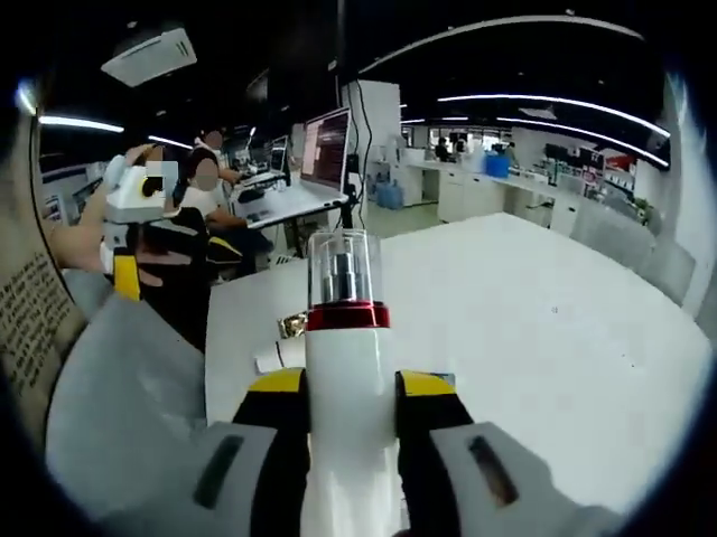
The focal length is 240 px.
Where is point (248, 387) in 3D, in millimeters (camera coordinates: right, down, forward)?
(-146, 162, 263)

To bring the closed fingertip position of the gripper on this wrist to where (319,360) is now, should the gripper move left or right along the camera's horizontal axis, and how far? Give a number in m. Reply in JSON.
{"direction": "left", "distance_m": 0.027}

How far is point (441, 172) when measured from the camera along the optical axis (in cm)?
274.2

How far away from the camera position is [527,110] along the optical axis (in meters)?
3.32

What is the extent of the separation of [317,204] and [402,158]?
133.22 inches

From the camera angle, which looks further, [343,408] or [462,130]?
[462,130]

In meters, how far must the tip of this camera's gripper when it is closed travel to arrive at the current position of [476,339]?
0.26

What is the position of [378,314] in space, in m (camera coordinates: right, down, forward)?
(0.009, 0.021, 0.101)

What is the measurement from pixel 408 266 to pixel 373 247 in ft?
1.39

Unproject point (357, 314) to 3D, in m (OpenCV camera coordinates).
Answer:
(0.001, 0.020, 0.097)

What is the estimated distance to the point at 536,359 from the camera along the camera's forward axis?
0.25m

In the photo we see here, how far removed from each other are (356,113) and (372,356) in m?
4.77

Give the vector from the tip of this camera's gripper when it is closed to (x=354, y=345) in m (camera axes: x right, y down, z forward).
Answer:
(-0.012, -0.024, -0.037)

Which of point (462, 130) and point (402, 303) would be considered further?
point (462, 130)

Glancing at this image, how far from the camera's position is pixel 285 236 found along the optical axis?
1.87 metres

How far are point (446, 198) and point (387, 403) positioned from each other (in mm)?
3108

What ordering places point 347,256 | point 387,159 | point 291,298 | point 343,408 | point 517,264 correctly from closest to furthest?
1. point 343,408
2. point 347,256
3. point 291,298
4. point 517,264
5. point 387,159

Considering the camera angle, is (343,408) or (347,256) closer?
(343,408)

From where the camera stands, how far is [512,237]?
2.140ft

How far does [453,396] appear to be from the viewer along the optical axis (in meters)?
0.08

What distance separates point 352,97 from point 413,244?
4454 millimetres

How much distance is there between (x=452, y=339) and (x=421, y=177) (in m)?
3.71

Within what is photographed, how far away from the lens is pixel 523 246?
0.59 metres

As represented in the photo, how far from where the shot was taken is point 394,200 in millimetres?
3478

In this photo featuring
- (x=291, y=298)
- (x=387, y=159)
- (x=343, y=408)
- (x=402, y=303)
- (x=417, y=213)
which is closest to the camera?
(x=343, y=408)

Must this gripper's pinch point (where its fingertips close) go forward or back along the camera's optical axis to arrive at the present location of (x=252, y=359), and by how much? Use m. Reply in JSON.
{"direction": "forward", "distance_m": 0.181}

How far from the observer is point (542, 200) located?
329.3cm
